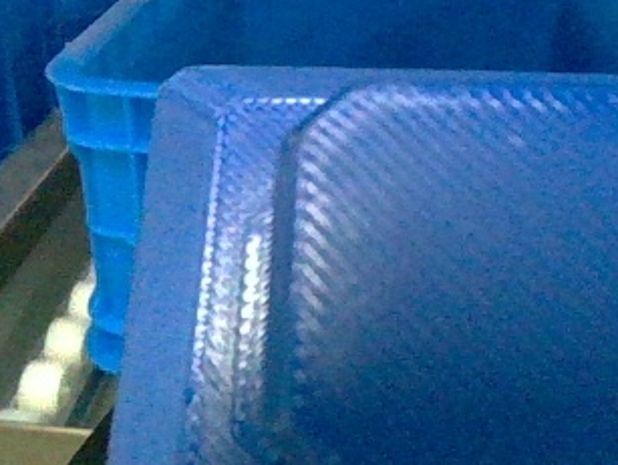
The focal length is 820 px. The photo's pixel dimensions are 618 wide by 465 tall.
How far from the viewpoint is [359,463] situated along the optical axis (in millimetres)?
69

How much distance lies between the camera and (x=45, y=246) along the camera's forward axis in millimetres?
537

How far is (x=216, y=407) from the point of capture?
0.231 feet

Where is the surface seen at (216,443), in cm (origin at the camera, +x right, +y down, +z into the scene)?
(-0.8, 1.8, 6.9)

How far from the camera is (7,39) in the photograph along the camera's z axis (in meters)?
0.602

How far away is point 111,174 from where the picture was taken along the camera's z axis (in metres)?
0.363

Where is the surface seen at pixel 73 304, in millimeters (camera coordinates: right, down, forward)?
(-134, 41, 472)

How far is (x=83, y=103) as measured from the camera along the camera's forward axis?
347 mm

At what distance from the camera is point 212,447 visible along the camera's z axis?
69 mm

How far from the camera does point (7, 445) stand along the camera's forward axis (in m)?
0.378

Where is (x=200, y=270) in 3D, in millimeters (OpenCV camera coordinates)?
(-10, 3, 75)

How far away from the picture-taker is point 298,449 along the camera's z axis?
6.9 centimetres

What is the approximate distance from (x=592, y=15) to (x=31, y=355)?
46.1 cm

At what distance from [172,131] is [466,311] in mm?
34

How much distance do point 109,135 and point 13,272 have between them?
201 mm
